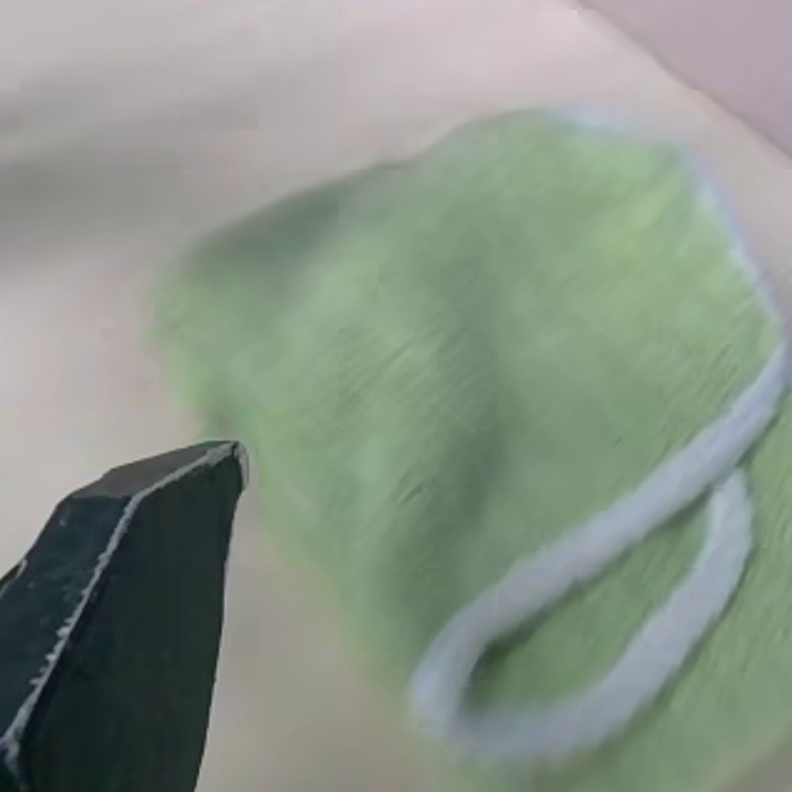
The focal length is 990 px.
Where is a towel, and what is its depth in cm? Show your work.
Position in the image: (524, 397)
Endpoints: (351, 174), (776, 746)
Apparent size = √((776 − 351)² + (746 − 174)²) = 713 px
Actual size ≈ 19.5 cm
Depth = focal length × actual size / apparent size = 990 × 19.5 / 713 = 27.1 cm
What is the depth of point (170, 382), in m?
0.260
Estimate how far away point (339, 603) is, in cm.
22.7
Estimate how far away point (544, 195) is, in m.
0.297
